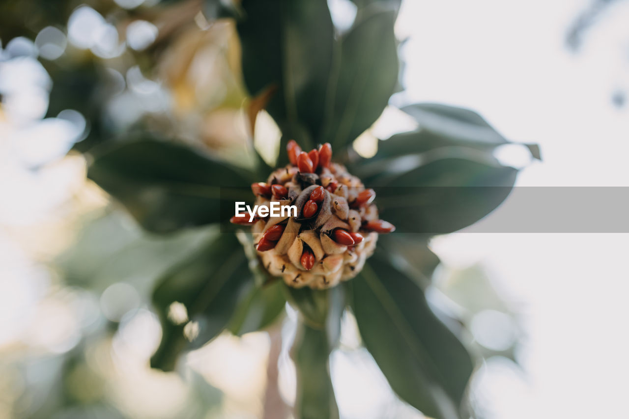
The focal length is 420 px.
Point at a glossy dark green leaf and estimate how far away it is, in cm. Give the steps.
Pixel: (444, 132)
Edge pixels: (379, 142), (534, 145)
Size in pixels = √((534 − 379)² + (145 − 142)²) = 155 px
True size ≈ 8.8 cm
Depth = focal length × true size / size in pixels = 420 × 8.8 / 155 = 23.8 cm
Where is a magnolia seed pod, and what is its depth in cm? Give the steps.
Pixel: (316, 222)
Edge pixels: (311, 152), (321, 287)
Size in pixels = √((321 − 311)² + (287 − 152)²) = 135 px
True size ≈ 6.1 cm
Depth = focal length × true size / size in pixels = 420 × 6.1 / 135 = 19.0 cm
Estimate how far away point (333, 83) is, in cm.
25.6
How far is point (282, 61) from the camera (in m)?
0.252
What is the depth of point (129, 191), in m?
0.243
